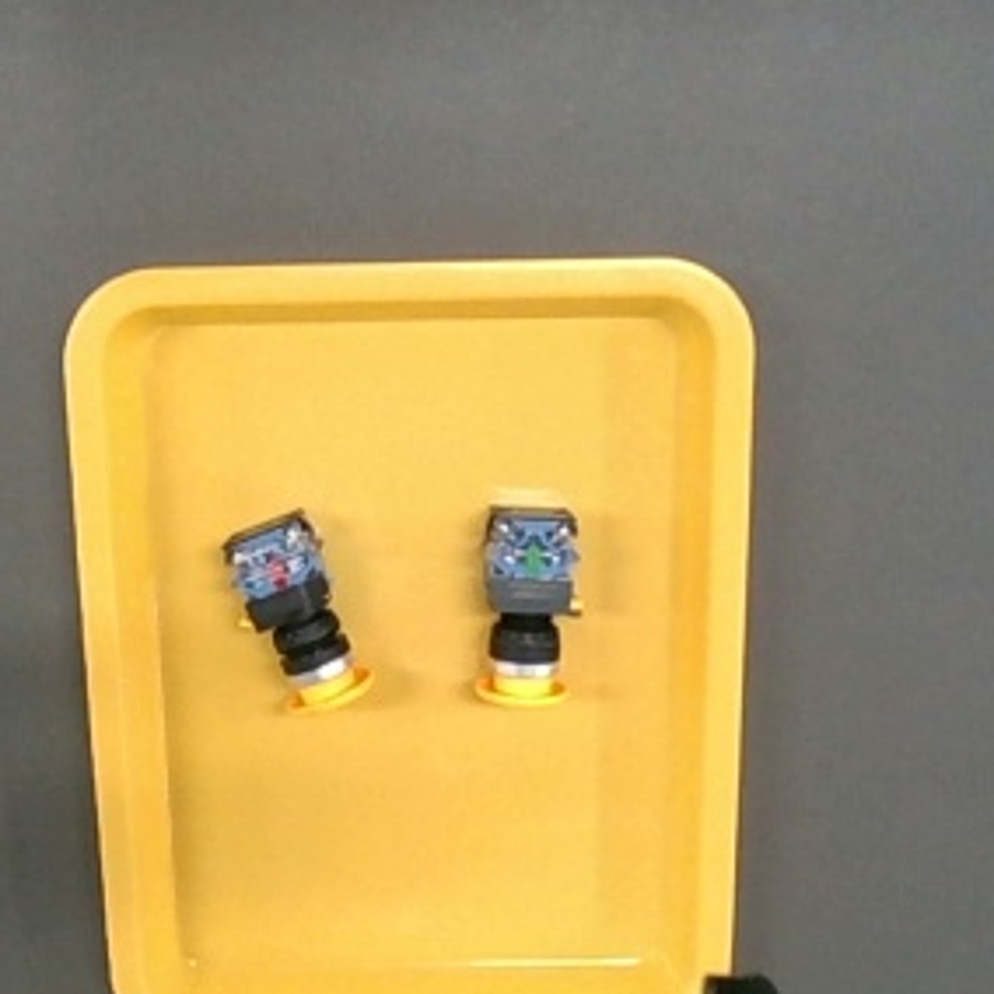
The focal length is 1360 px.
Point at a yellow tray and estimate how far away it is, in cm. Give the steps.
Pixel: (414, 866)
Edge pixels: (89, 660), (740, 651)
Size in the image = sqrt((740 - 89)^2 + (660 - 651)^2) = 651 px
True size: about 26.2 cm
Distance from the camera = focal length * true size / size in the image = 1360 * 26.2 / 651 = 54.7 cm
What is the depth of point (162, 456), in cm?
55.4
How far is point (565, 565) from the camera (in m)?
0.53
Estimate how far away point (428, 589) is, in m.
0.56
